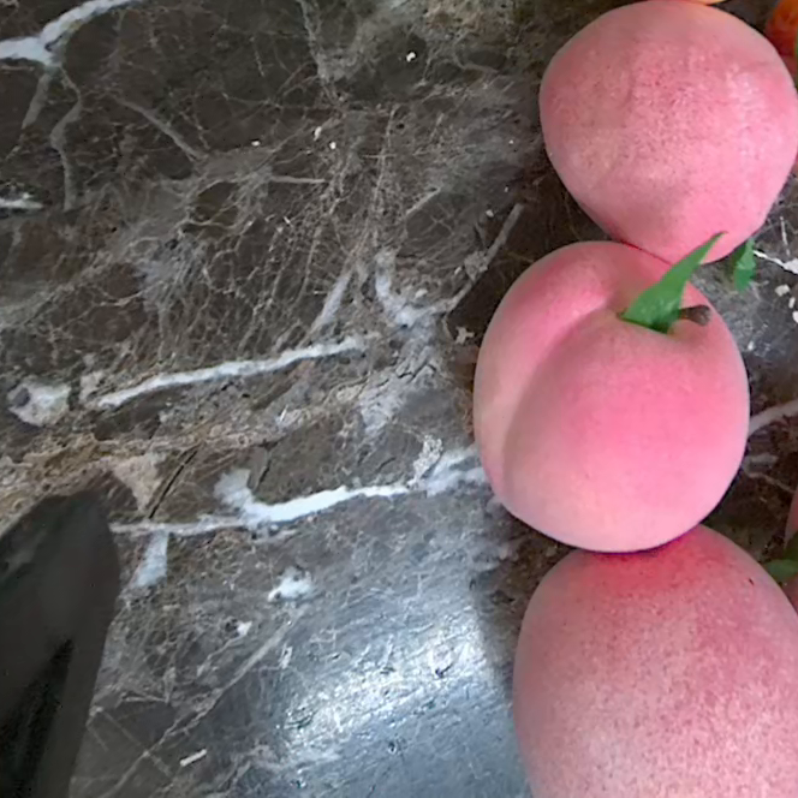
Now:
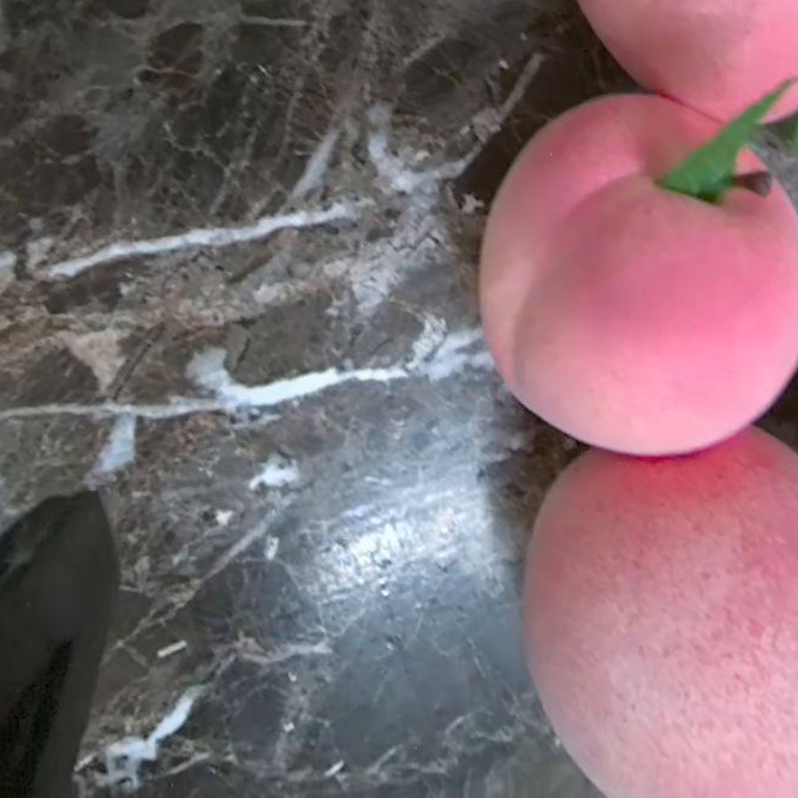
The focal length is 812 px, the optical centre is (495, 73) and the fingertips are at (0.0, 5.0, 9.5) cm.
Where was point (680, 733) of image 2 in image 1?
[651, 794]
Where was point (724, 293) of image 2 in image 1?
[673, 408]
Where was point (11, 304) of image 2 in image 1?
[63, 432]
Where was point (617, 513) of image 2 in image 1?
[593, 604]
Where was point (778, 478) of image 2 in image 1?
[726, 571]
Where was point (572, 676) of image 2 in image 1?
[559, 754]
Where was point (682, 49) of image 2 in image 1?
[635, 206]
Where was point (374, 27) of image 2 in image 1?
[381, 183]
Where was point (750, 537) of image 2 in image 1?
[704, 621]
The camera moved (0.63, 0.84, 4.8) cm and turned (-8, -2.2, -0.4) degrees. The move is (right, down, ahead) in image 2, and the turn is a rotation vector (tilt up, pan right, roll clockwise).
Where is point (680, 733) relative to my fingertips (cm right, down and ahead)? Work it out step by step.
Same point in image 1: (651, 794)
Lens distortion: small
Corrected for the turn = (651, 794) rotated by (8, 2.2, 0.4) degrees = (662, 618)
Shift in y = 618 - 733 = -115 px
Pixels from centre = 618 - 73 = 545 px
Depth = (focal length * move down - pixels from centre * move ahead) / shift = (812 * 0.84 - 545 * 4.8) / (-115) = (682.08 - 2616) / (-115) = -1933.92 / (-115) = 16.8 cm
Right of the camera: about 3.9 cm
Down from the camera: about 12.8 cm
From the fingertips = (right, down, depth) - fingertips = (3.9, 12.8, 16.8) - (0.0, 5.0, 9.5) = (3.9, 7.8, 7.3) cm
Between the fingers? no
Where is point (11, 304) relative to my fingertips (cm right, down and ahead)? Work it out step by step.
Same point in image 1: (63, 432)
Lens distortion: small
Corrected for the turn = (63, 432) rotated by (8, 2.2, 0.4) degrees = (120, 296)
Shift in x = 120 - 11 = 109 px
Pixels from centre = 120 - 495 = -375 px
Depth = (focal length * move right - pixels from centre * move ahead) / shift = (812 * 0.63 - (-375) * 4.8) / 109 = (511.56 - (-1800)) / 109 = 2311.56 / 109 = 21.2 cm
Right of the camera: about -12.7 cm
Down from the camera: about 5.7 cm
From the fingertips = (right, down, depth) - fingertips = (-12.7, 5.7, 21.2) - (0.0, 5.0, 9.5) = (-12.7, 0.7, 11.7) cm
Between the fingers? no
